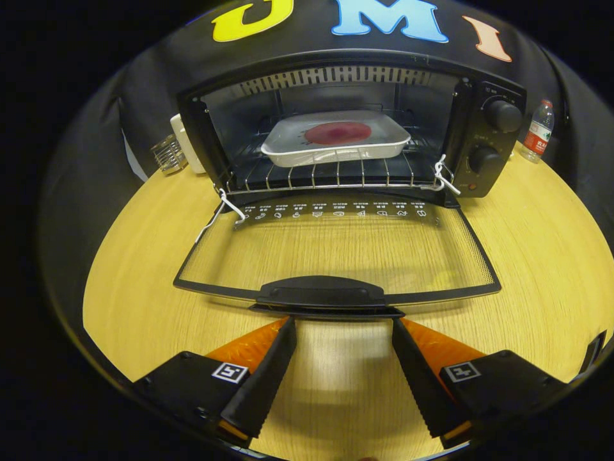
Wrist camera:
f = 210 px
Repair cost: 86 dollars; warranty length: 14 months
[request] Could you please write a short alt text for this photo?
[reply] A robot gripper faces an open toaster oven with a white tray inside, on a light wooden table.
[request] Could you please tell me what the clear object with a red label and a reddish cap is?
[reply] It is a plastic drink bottle.
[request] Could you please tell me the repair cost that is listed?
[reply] 86 dollars
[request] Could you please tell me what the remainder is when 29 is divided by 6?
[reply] The remainder is 5, because 6 times 4 is 24 and 29 minus 24 is 5.
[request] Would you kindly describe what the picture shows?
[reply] A wide-angle view shows a black toaster oven with its glass door open and a white tray holding something reddish on its rack, with colourful letters above and two gripper fingers in front.
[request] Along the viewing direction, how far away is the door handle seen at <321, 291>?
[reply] Roughly 12.8 cm
